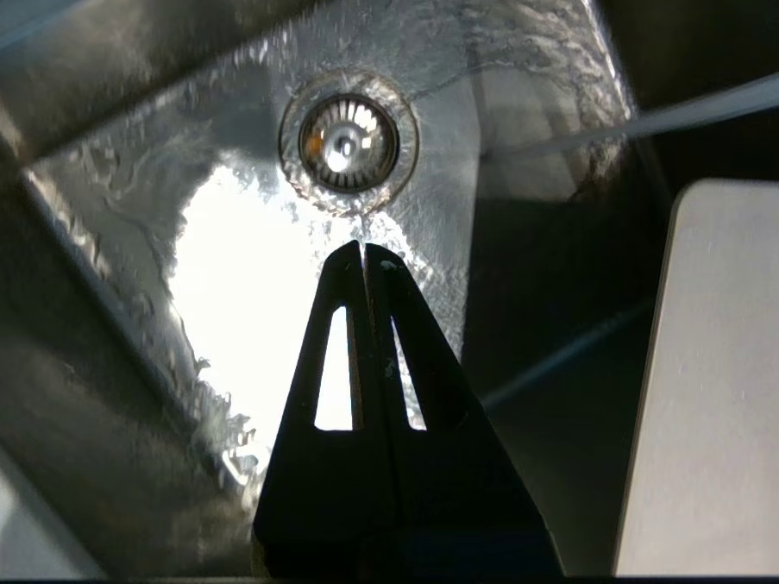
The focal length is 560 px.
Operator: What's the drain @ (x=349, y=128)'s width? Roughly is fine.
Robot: 11 cm or so.
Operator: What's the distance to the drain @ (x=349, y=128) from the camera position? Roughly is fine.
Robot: It's about 44 cm away.
